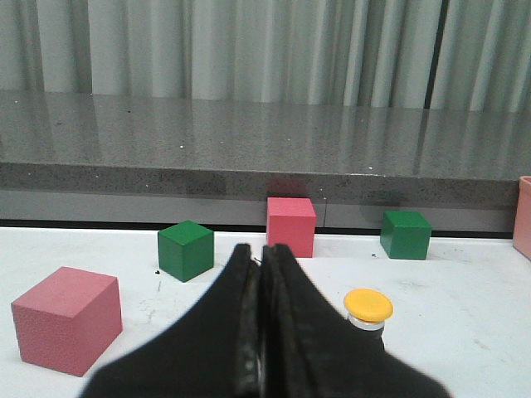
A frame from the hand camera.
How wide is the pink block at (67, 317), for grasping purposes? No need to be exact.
Just about 9 cm.
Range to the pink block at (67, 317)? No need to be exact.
The depth is 32 cm.
